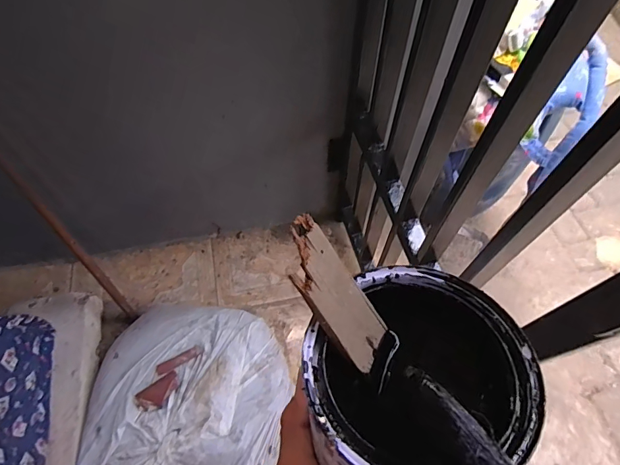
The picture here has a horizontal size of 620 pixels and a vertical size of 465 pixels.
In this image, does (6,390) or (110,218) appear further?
(110,218)

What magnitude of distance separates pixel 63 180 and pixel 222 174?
0.390 metres

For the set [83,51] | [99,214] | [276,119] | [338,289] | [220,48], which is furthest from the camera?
[276,119]

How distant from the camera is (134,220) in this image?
3.465 feet

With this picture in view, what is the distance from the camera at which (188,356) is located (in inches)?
36.43

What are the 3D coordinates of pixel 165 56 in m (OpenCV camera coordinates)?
(-0.282, -0.343, 0.767)

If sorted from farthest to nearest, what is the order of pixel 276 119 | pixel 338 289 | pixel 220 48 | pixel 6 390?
1. pixel 276 119
2. pixel 220 48
3. pixel 6 390
4. pixel 338 289

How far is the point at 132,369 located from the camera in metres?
0.917

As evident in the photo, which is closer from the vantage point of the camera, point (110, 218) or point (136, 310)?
point (110, 218)

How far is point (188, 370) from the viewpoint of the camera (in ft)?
2.984

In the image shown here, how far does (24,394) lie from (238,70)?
2.642 feet

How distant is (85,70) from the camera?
639 millimetres

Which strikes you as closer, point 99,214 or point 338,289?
point 338,289

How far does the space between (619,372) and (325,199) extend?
999 millimetres

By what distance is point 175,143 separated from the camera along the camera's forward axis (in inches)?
37.35

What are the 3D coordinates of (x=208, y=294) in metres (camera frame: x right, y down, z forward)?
(-0.279, 0.171, 1.113)

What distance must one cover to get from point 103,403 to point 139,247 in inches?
16.81

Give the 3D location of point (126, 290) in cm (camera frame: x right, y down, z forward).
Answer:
(-51.7, 16.3, 113.4)

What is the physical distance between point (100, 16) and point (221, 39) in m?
0.287

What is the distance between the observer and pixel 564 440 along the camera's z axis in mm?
1129

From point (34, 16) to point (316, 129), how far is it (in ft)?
1.848

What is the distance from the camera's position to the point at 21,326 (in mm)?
764

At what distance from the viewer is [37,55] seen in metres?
0.565
